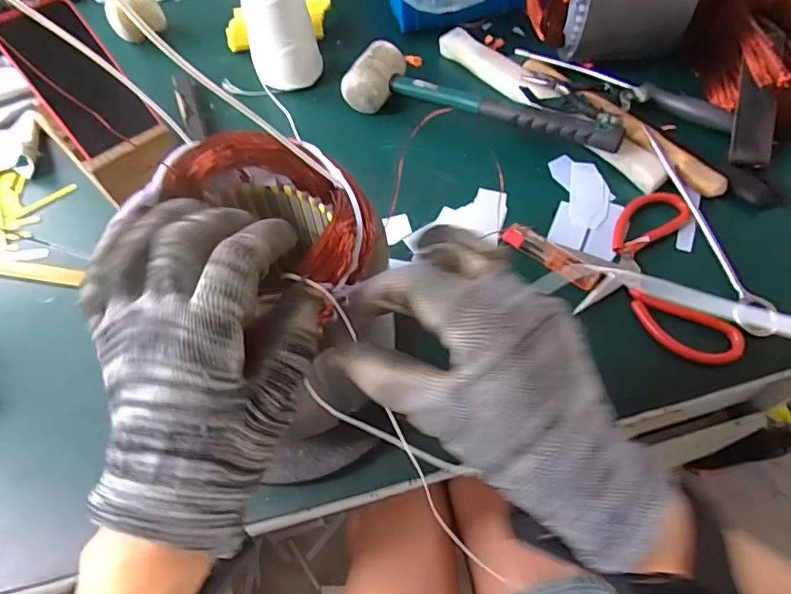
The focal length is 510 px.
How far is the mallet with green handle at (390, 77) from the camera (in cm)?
53.3
